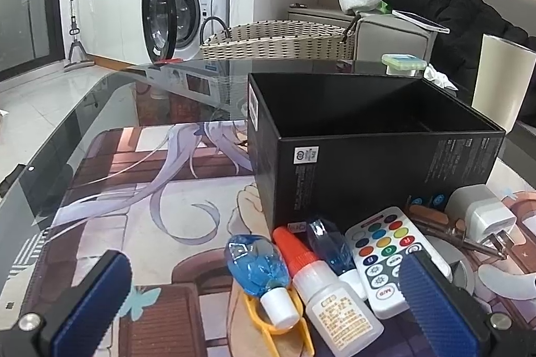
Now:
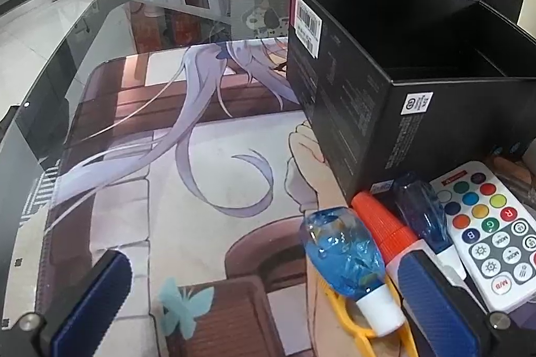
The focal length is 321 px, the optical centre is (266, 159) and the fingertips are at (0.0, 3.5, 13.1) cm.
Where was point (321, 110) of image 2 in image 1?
[260, 172]
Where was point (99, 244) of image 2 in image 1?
[84, 254]
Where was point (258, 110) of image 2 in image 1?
[218, 174]
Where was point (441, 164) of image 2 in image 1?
[355, 210]
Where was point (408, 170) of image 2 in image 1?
[321, 214]
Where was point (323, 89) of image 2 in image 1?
[260, 155]
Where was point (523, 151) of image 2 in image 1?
[446, 201]
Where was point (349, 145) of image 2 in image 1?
[270, 193]
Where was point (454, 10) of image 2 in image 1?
[395, 87]
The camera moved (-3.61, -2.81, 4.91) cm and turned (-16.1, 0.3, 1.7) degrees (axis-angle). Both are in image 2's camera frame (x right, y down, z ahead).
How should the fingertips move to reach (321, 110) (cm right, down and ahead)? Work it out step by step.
Same point in image 1: (260, 172)
Lens distortion: small
With the camera's turn undone = (260, 172) rotated by (16.1, -0.3, -1.7) degrees = (257, 80)
Disparity in x = 257 - 321 = -64 px
Pixels from centre = 257 - 266 = -9 px
Depth = (focal length * move right - pixels from centre * move ahead) / disparity = (321 * (-3.61) - (-9) * 4.91) / (-64) = (-1158.81 - (-44.19)) / (-64) = -1114.62 / (-64) = 17.4 cm
Right of the camera = (x - centre x) * depth / focal length = (321 - 266) * 17.4 / 321 = 3.0 cm
Down from the camera = (y - centre y) * depth / focal length = (110 - 159) * 17.4 / 321 = -2.7 cm
From the fingertips = (right, down, depth) - fingertips = (3.0, -2.7, 17.4) - (0.0, 3.5, 13.1) = (3.0, -6.2, 4.3) cm
Between the fingers? no
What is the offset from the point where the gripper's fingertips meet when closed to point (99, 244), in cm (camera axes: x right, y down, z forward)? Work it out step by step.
Same point in image 1: (84, 254)
Lens distortion: too large to triangulate
Estimated depth: about 13.7 cm
Right of the camera: about -8.1 cm
Down from the camera: about 4.1 cm
From the fingertips = (right, down, depth) - fingertips = (-8.1, 4.1, 13.7) - (0.0, 3.5, 13.1) = (-8.1, 0.6, 0.6) cm
Between the fingers? no
